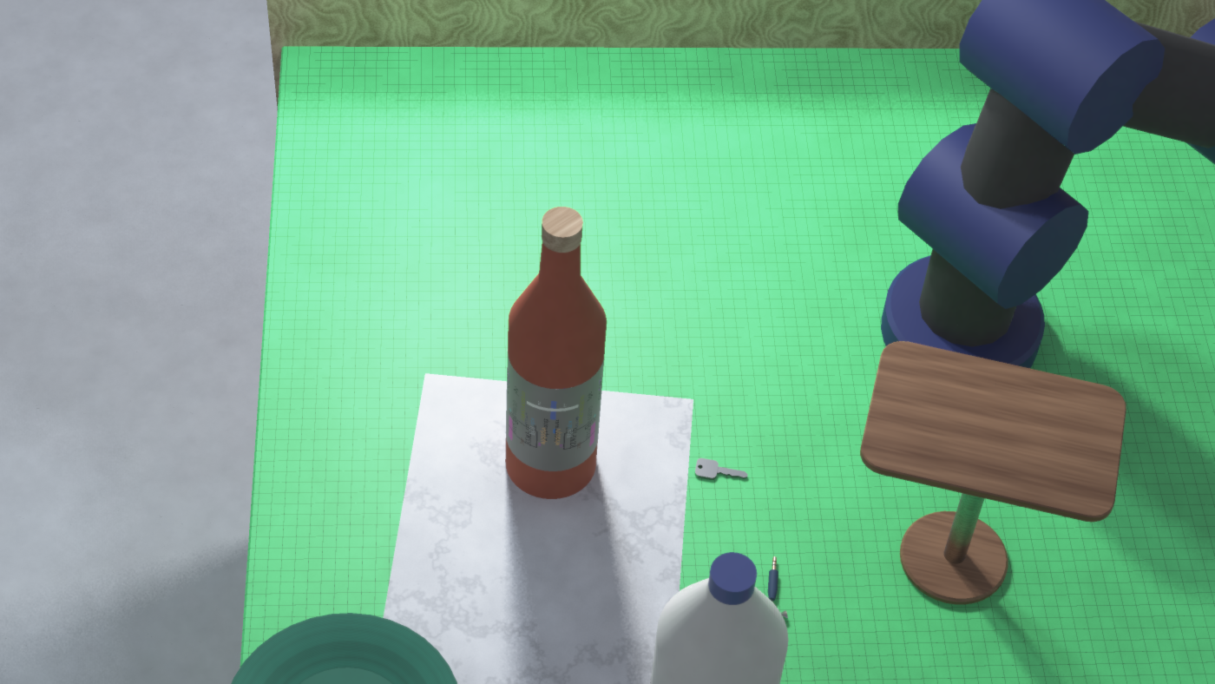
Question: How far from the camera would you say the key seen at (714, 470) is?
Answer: 1.82m

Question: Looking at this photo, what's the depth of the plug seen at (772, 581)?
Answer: 1.75m

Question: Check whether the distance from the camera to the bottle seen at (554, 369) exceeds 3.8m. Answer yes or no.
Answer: no

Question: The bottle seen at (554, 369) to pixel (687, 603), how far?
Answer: 0.29m

